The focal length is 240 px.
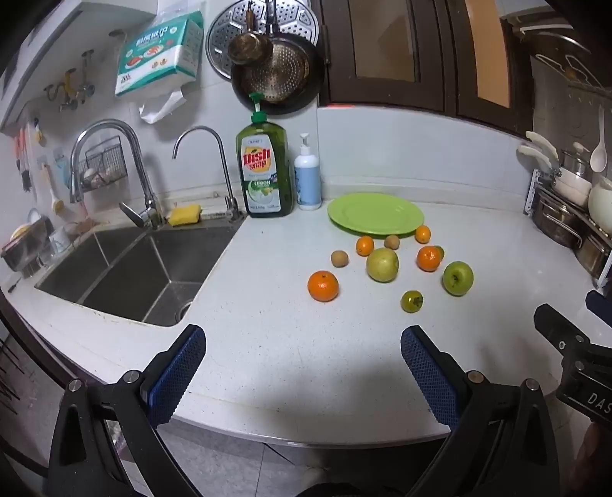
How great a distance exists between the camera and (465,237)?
439mm

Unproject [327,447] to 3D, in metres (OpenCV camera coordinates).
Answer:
(0.022, 0.188, 0.165)

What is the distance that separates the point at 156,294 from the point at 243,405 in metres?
0.604

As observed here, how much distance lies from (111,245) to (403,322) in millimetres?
1026

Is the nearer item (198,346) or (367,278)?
(198,346)

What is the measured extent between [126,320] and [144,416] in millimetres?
359

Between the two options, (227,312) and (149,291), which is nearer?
(227,312)

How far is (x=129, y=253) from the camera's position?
534 millimetres

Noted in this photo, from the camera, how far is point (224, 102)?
0.516 meters

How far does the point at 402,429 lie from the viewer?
0.526ft

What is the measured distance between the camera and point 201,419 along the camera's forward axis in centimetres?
17.7

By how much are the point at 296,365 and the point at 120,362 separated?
249 mm

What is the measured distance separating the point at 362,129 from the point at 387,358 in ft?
1.719

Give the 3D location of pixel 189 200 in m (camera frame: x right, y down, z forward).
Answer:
(-0.366, -0.153, 0.672)

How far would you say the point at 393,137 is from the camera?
53.4 centimetres

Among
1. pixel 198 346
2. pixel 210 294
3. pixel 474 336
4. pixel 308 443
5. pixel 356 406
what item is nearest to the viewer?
pixel 198 346

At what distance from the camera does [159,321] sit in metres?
0.572

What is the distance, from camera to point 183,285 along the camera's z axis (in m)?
0.697

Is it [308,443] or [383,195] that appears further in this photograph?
[383,195]

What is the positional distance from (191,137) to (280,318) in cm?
58.1

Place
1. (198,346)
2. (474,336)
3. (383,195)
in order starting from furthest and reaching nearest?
(383,195)
(474,336)
(198,346)

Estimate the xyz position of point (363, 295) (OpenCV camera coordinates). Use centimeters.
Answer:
(8.1, 6.6, 32.3)

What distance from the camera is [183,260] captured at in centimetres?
65.3
